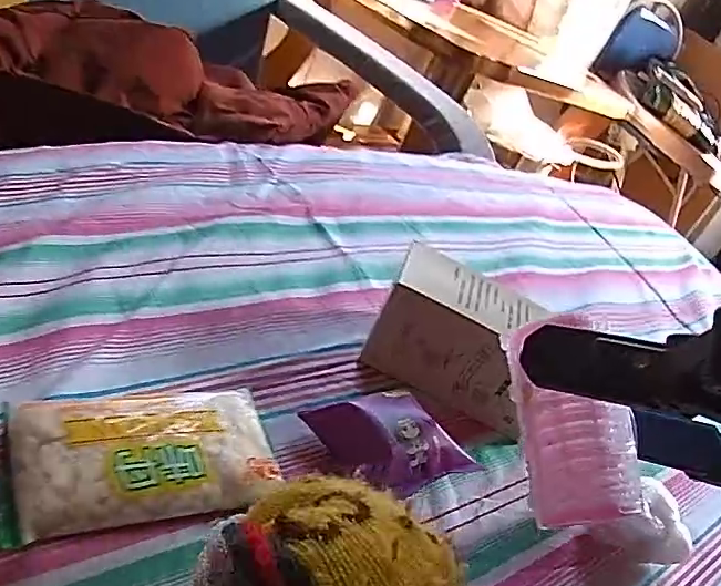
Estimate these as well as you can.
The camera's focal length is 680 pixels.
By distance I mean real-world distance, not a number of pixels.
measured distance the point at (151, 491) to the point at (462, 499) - 14.5 cm
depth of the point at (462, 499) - 29.5 cm
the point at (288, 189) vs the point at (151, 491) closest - The point at (151, 491)
